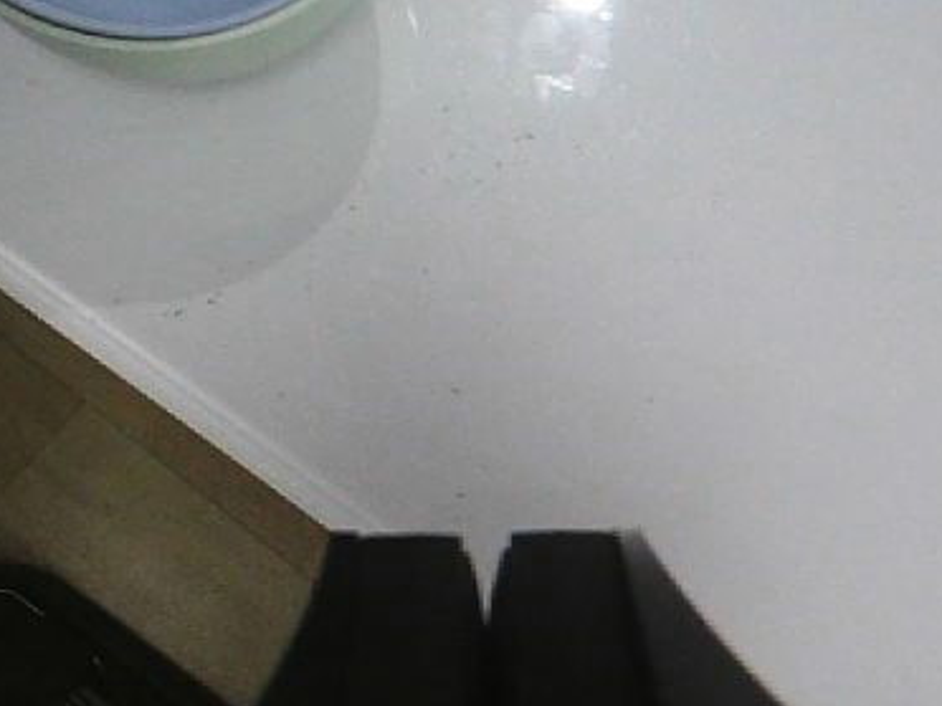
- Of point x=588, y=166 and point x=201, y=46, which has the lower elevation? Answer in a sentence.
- It's point x=588, y=166.
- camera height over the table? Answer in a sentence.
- The camera is at 33.8 centimetres.
